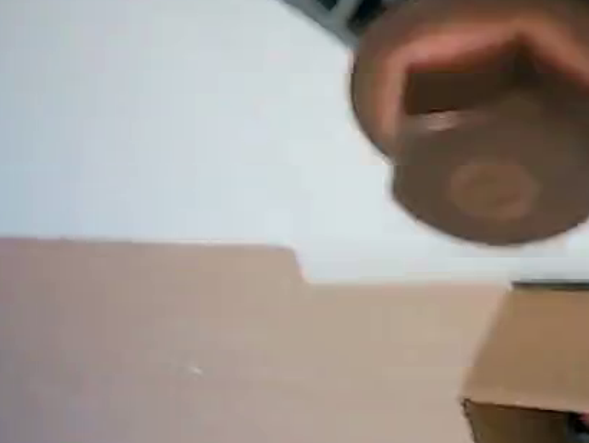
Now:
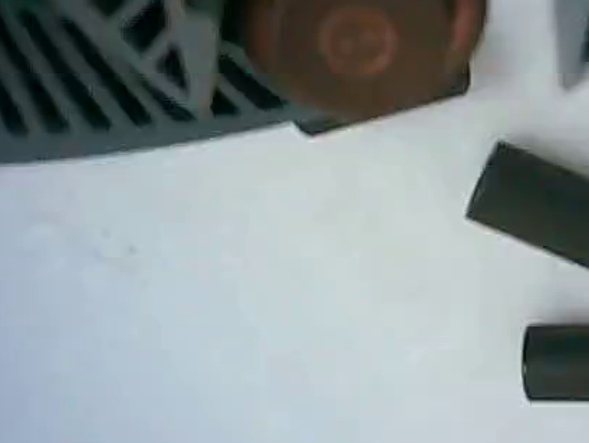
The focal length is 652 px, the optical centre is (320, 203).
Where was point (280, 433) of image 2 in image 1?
out of view
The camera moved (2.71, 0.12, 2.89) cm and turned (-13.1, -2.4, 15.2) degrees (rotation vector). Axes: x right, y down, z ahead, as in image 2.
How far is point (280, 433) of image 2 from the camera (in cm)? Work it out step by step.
Same point in image 1: out of view, so can't triangulate
Depth by eye ≈ 24.4 cm
